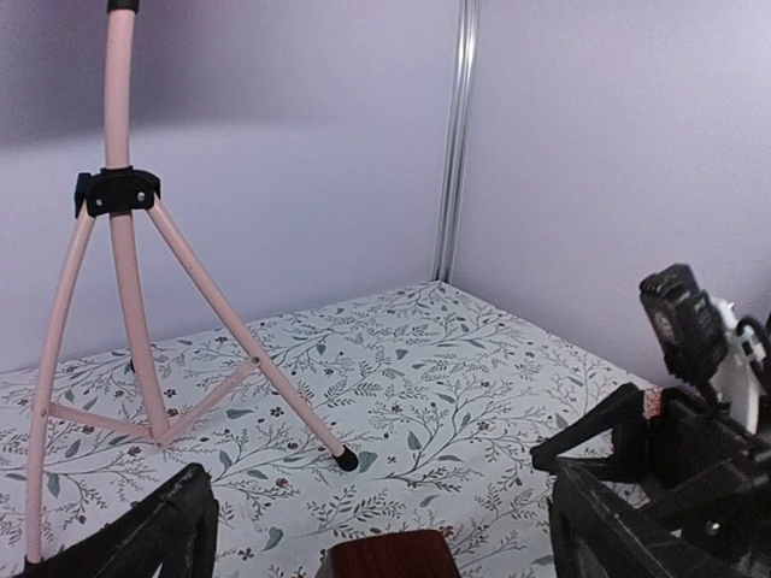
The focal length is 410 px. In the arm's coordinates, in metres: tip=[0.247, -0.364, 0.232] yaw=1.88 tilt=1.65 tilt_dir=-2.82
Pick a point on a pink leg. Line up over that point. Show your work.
Pink leg: pixel (170, 231)
Going straight down, the gripper lands at: (369, 567)
Error right in the picture ~ -0.155 m
Error up in the picture ~ 0.193 m
Picture right, in the arm's axes = (cos(yaw), sin(yaw)) = (cos(1.88), sin(1.88)) = (-0.304, 0.953)
Picture up, in the arm's axes = (-sin(yaw), cos(yaw)) = (-0.953, -0.304)
Move = error right * picture right + error up * picture up = -0.155 * (-0.304, 0.953) + 0.193 * (-0.953, -0.304) = (-0.137, -0.206) m
Target = tip + move = (0.247, -0.364) + (-0.137, -0.206) = (0.110, -0.570) m
Length of the move = sqrt((-0.137)**2 + (-0.206)**2) = 0.247 m
Lined up to begin with (within 0.02 m)? 0.247 >= 0.02, so no
